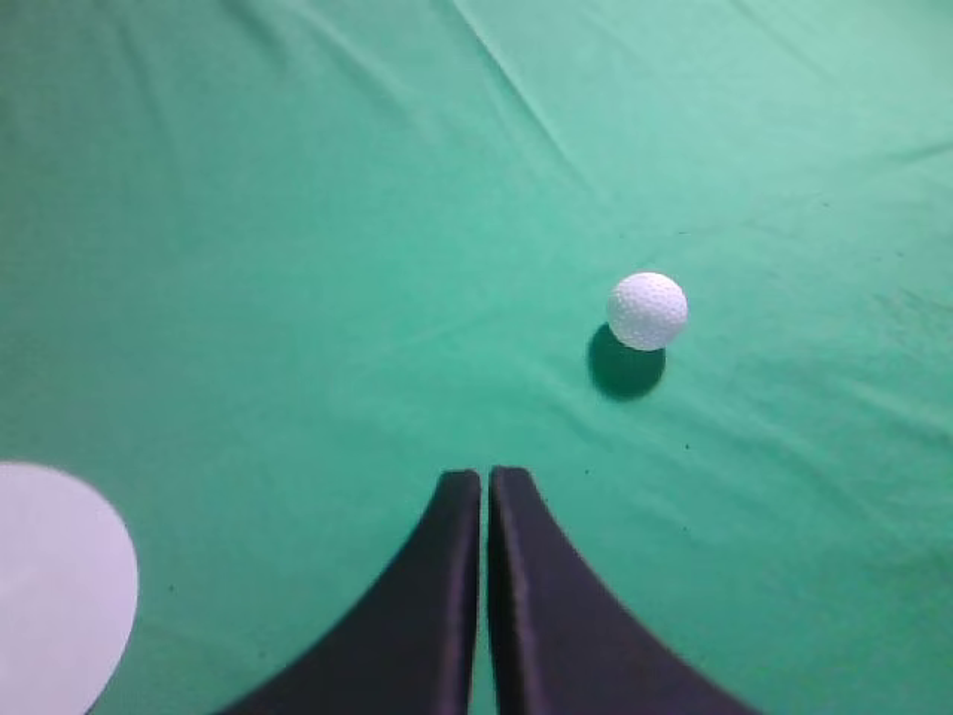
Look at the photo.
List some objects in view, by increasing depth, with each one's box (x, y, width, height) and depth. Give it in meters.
1. white round plate: [0, 462, 138, 253], 0.291 m
2. white ball: [608, 273, 80, 79], 0.348 m

